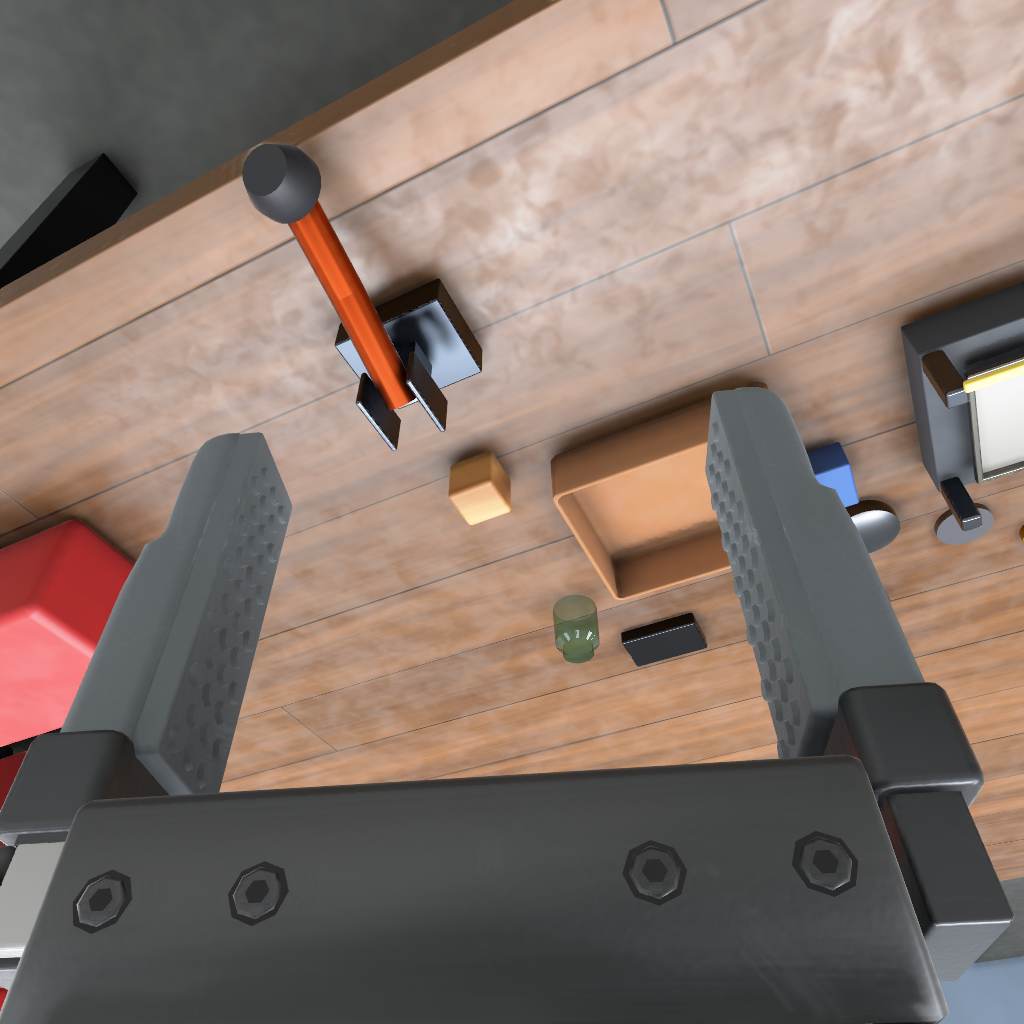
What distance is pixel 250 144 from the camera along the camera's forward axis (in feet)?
4.497

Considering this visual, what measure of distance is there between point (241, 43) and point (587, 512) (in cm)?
97.4

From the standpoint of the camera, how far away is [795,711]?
0.288ft

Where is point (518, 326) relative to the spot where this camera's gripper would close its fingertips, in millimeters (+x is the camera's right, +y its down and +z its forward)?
(9, -153, 578)

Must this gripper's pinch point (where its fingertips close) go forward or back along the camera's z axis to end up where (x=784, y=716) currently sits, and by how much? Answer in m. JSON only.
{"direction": "back", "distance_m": 0.036}

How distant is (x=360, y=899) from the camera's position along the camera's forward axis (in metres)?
0.064

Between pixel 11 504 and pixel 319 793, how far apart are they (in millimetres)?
935

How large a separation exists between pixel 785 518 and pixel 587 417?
2.252 ft

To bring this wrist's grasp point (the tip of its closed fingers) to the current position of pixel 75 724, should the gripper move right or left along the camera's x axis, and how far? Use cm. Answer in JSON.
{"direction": "left", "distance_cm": 4.5}

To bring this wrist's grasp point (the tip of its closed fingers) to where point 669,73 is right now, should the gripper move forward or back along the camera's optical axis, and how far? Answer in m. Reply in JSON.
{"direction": "forward", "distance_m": 0.435}

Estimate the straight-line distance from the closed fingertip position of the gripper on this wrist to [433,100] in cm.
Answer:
53.1

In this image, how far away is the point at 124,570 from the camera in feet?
2.934

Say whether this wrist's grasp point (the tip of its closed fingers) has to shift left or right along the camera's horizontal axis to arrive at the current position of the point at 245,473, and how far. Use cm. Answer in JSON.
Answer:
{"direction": "left", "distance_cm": 3.6}

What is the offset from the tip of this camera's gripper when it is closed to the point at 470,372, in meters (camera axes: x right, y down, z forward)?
(-0.032, -0.111, 0.569)

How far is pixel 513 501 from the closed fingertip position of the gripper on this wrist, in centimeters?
72.9

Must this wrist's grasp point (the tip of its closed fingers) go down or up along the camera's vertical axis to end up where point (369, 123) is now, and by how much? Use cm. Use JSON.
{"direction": "up", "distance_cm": 27.2}

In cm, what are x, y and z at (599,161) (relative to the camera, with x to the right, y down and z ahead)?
(6.6, -26.3, 60.8)

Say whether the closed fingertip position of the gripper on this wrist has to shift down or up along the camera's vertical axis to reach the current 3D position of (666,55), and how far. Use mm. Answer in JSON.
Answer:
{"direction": "up", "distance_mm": 305}

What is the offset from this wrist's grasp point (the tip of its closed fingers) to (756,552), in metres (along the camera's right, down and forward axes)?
(0.034, 0.015, -0.029)

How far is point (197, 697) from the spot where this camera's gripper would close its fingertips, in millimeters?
57
